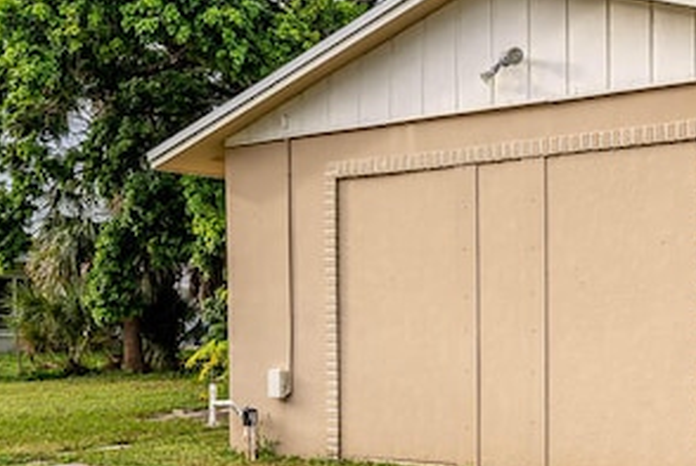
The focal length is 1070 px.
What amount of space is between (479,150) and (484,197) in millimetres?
353

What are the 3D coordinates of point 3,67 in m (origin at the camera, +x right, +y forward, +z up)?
(-4.49, 14.19, 2.14)

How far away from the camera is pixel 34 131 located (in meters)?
15.5

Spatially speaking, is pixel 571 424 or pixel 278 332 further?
pixel 278 332

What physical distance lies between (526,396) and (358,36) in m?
3.04

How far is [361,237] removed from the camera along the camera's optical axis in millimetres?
8774

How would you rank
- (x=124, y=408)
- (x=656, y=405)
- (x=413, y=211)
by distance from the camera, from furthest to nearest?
(x=124, y=408), (x=413, y=211), (x=656, y=405)

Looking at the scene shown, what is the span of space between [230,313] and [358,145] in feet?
6.54

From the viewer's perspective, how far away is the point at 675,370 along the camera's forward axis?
711 centimetres

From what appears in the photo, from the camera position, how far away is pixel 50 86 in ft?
46.2

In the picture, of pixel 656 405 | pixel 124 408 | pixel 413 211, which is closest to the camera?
pixel 656 405

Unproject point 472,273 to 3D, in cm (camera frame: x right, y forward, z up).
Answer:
(94, 817, -31)

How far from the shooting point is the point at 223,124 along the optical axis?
9246 millimetres

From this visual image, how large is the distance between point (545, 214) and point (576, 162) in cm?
43

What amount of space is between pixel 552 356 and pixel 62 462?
421 cm

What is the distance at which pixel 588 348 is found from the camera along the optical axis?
7.52 m

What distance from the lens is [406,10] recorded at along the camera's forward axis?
327 inches

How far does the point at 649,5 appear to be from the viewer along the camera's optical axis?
7355mm

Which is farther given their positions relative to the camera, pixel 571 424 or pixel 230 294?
pixel 230 294

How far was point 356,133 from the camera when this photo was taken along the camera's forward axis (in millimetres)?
8831

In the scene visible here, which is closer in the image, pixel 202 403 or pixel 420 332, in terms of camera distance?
pixel 420 332

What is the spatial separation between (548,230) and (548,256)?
0.19 meters

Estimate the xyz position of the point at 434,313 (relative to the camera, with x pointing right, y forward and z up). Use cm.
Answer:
(67, 836, -63)
